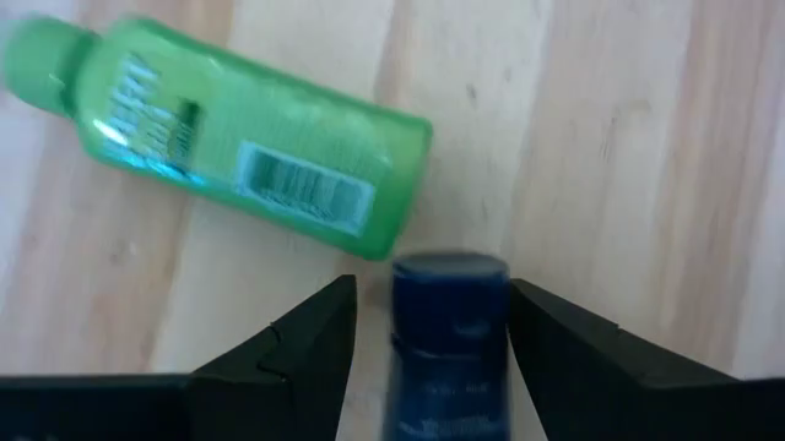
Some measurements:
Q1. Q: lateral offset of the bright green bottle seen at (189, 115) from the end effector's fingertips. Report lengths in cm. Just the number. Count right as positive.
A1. -5.7

